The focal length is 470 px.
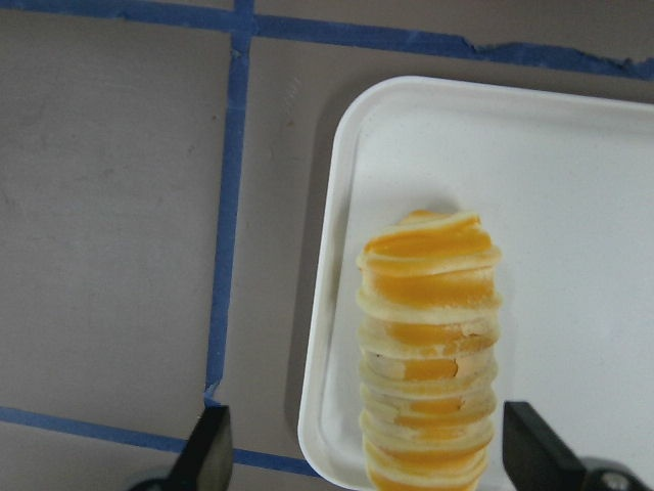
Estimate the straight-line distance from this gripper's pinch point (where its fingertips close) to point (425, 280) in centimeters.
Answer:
7.0

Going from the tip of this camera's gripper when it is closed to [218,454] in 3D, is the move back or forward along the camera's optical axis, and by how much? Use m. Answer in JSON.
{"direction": "back", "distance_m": 0.030}

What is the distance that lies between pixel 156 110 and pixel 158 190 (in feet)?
0.133

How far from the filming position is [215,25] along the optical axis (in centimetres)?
22.6

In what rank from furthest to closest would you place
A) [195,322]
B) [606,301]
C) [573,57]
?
[195,322] > [606,301] > [573,57]

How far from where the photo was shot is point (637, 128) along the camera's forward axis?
21.7cm

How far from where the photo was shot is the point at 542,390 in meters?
0.251

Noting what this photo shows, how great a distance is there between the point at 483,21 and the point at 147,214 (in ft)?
0.628

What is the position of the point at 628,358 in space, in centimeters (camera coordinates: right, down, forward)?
(15.2, 6.0, 24.2)

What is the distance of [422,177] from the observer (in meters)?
0.232

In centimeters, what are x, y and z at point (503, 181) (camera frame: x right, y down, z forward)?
(8.2, -2.9, 22.9)

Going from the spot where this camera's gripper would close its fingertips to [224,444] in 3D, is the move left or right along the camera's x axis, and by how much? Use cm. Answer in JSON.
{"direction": "left", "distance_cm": 4.2}

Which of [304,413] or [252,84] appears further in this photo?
[304,413]

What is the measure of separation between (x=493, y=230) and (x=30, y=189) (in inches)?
9.66

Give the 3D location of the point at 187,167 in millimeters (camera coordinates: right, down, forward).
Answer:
(-75, -39, 244)

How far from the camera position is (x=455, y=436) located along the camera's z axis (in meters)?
0.214

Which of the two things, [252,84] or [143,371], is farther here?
[143,371]

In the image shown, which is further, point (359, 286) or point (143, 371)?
point (143, 371)

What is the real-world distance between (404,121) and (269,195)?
0.077 meters

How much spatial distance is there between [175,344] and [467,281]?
166 millimetres

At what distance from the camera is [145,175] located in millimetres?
247

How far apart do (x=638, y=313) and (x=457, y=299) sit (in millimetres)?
104

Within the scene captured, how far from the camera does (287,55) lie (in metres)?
0.226

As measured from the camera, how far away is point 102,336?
10.69 inches

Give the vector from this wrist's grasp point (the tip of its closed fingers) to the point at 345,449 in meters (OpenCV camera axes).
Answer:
(-0.004, 0.058, 0.110)

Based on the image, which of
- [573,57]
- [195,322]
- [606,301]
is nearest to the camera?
[573,57]

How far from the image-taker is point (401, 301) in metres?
0.208
